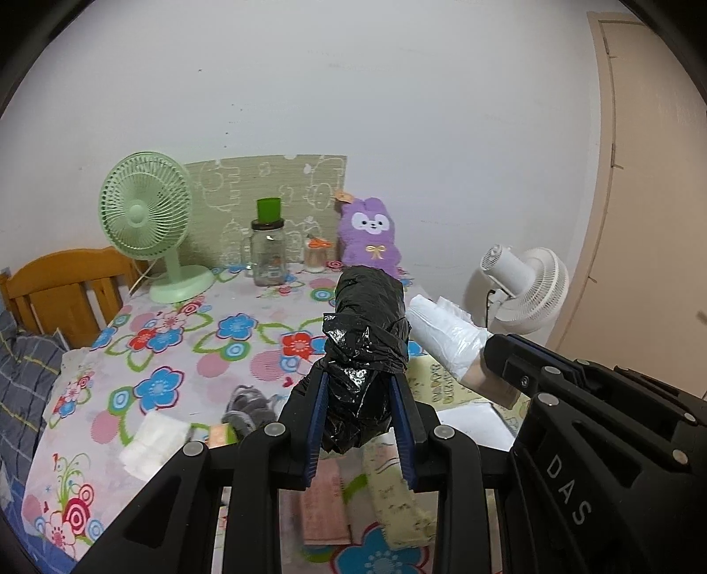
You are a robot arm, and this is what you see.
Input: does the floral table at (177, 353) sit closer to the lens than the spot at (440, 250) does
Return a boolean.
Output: True
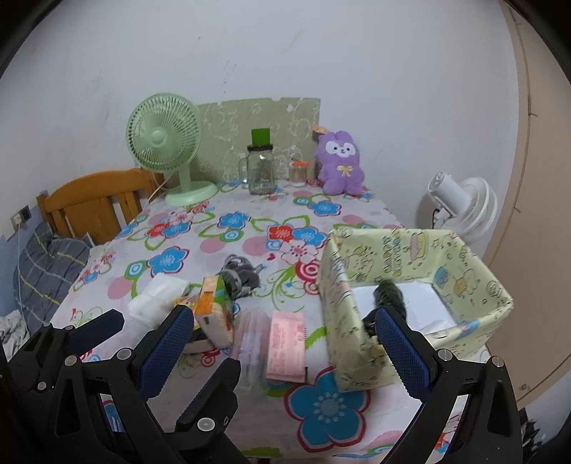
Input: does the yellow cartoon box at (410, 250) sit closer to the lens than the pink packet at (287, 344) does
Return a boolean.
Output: False
